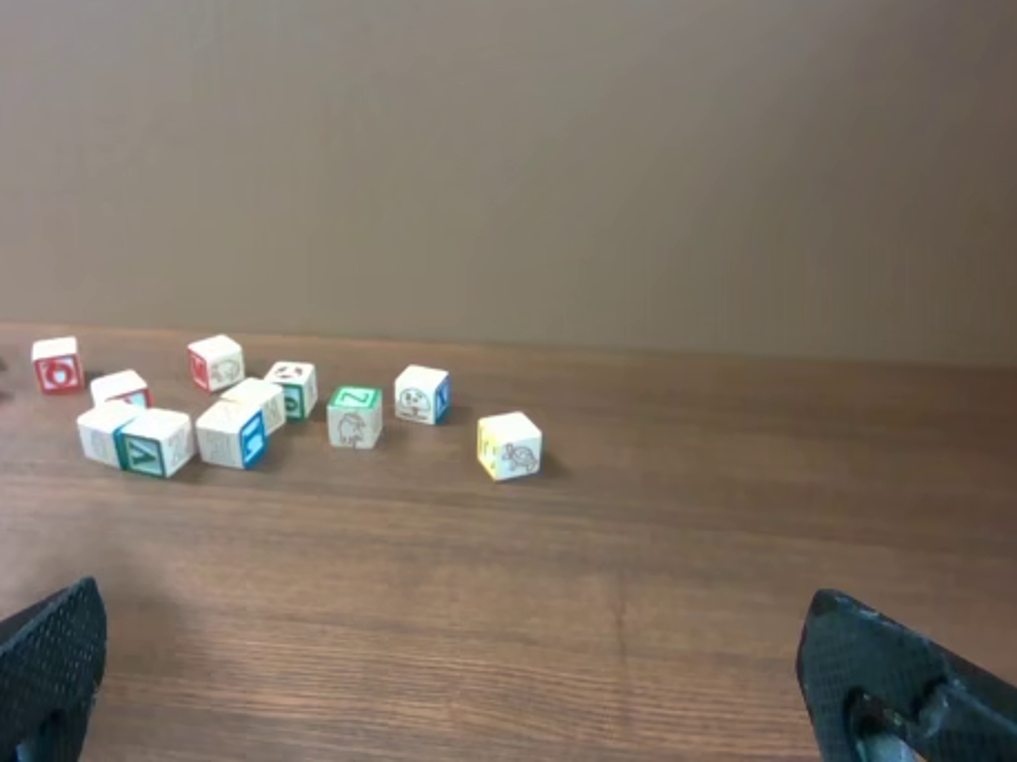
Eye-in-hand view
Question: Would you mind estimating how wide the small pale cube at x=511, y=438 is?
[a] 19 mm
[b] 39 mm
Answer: b

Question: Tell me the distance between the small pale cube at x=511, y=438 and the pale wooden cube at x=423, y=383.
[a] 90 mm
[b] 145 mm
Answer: a

